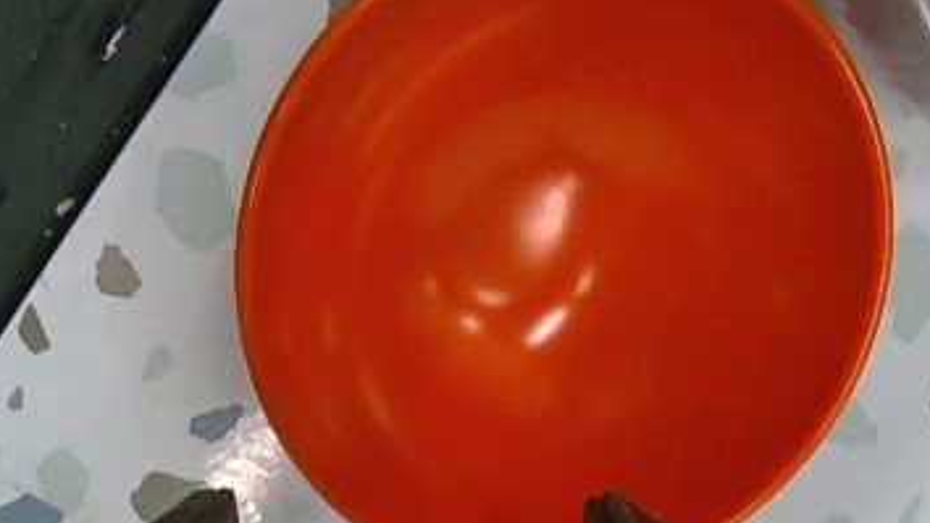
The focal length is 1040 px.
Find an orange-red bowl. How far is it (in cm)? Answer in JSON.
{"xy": [566, 229], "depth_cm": 19.6}
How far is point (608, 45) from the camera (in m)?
0.178
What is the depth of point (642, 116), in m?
0.184
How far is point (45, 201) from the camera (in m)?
0.203
